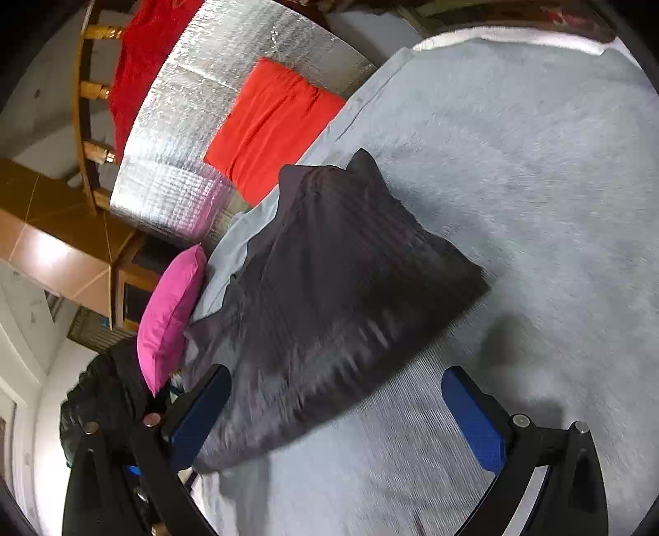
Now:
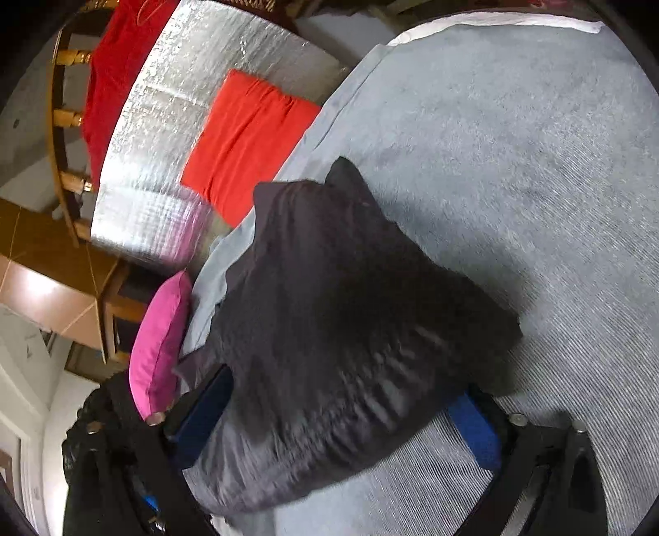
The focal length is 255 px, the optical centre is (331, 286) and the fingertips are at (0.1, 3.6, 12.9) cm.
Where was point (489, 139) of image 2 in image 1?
[485, 144]
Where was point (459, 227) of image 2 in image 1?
[450, 210]
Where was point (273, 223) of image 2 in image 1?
[301, 199]
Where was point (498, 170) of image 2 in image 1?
[486, 169]
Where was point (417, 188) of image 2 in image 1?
[421, 180]
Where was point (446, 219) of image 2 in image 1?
[440, 204]
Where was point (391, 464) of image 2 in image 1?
[382, 403]
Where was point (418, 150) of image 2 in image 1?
[427, 149]
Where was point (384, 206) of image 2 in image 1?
[394, 193]
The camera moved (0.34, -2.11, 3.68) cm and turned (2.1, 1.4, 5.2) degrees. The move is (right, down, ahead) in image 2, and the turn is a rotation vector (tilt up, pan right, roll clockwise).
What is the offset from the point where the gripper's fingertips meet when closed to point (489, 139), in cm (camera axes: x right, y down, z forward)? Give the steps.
Match in image 1: (485, 144)
Lens distortion: too large to triangulate
Estimated depth ≈ 12.2 cm
Right of the camera ≈ 10.4 cm
Down from the camera ≈ -9.7 cm
Offset = (right, down, depth) − fingertips = (10.4, -9.7, 12.2) − (0.1, 3.6, 12.9) = (10.3, -13.3, -0.7) cm
Is that point where the fingertips would close? no
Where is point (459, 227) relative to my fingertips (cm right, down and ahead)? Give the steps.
Match in image 1: (450, 210)
Lens distortion: significant, but it mostly cancels in the depth
With the camera's turn undone = (450, 210) rotated by (-2.1, -1.4, -5.2) degrees = (435, 211)
Shift in x = 435 − 459 = -24 px
Pixels from centre = 435 − 331 = 104 px
Depth = (focal length × move right − pixels from centre × move ahead) ÷ shift = (255 × 0.34 − 104 × 3.68) ÷ (-24) = (86.7 − 382.72) ÷ (-24) = -296.02 ÷ (-24) = 12.3 cm
Right of the camera ≈ 6.9 cm
Down from the camera ≈ -3.2 cm
Offset = (right, down, depth) − fingertips = (6.9, -3.2, 12.3) − (0.1, 3.6, 12.9) = (6.8, -6.8, -0.6) cm
Is that point where the fingertips would close? no
